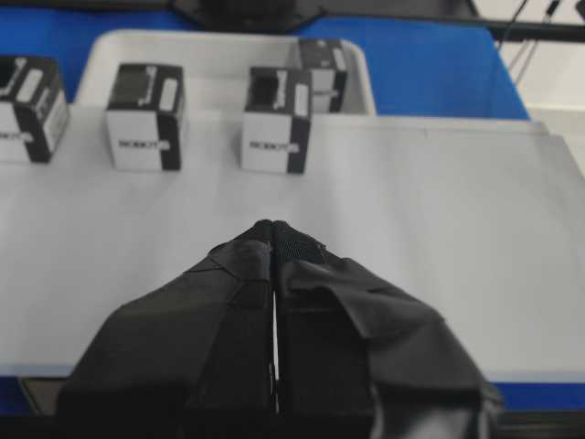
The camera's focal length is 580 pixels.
- Is the spot at pixel (304,209) more than 0.21 meters from where the picture was taken?
- yes
- Who's farther from the camera here, the spot at pixel (168,80) or the spot at pixel (133,59)?
- The farther one is the spot at pixel (133,59).
- quick q: the spot at pixel (339,46) under 0.8 meters from the cam?
- yes
